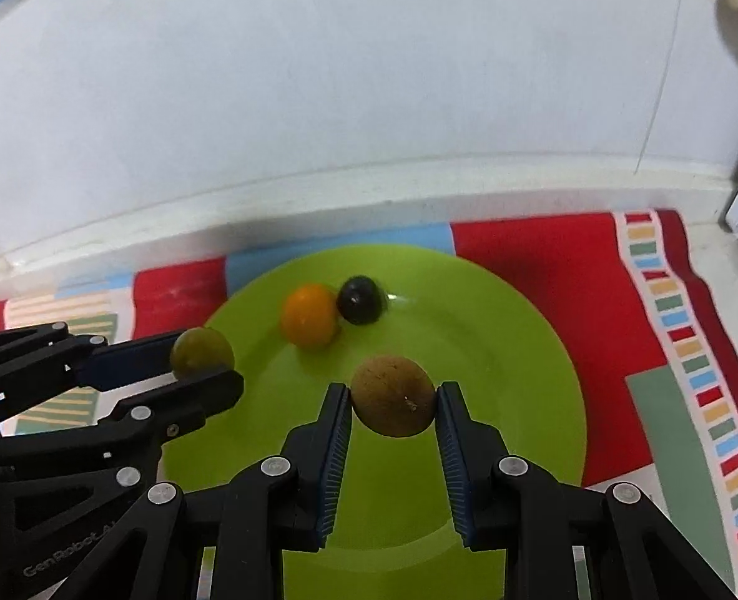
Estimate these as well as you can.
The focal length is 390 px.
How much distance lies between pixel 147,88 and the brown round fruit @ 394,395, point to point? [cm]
Looks like 21.7 centimetres.
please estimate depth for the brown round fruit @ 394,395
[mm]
I'd say 112 millimetres.
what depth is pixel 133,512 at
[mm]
60 millimetres or so.
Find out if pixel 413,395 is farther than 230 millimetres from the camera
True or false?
False.
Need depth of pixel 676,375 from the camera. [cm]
About 18.2 centimetres.
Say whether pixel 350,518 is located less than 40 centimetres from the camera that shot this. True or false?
True.
